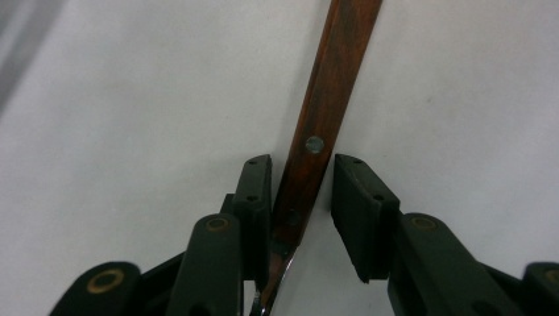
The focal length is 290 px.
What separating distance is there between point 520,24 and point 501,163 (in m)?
0.05

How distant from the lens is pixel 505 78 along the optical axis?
0.11m

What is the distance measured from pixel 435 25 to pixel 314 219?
84mm

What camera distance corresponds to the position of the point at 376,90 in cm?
10.6

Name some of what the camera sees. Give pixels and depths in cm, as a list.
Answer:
- knife handle [321, 124]: 8.7 cm

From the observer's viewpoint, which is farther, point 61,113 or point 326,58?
point 61,113

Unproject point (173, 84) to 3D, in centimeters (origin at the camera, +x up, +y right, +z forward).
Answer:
(2.7, -3.9, 10.5)

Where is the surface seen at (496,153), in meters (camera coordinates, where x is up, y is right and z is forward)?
(0.002, 0.084, 0.109)

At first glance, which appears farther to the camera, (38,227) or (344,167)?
(38,227)

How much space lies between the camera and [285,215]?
0.293ft

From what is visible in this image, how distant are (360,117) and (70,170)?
0.11m

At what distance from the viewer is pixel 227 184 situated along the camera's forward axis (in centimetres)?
11.0

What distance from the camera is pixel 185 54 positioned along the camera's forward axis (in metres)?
0.10

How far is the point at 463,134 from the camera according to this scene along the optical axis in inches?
4.26

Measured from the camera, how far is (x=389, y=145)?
0.11m

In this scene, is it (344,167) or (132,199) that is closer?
(344,167)

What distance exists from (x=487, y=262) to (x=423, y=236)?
0.260ft

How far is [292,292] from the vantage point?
0.378 feet
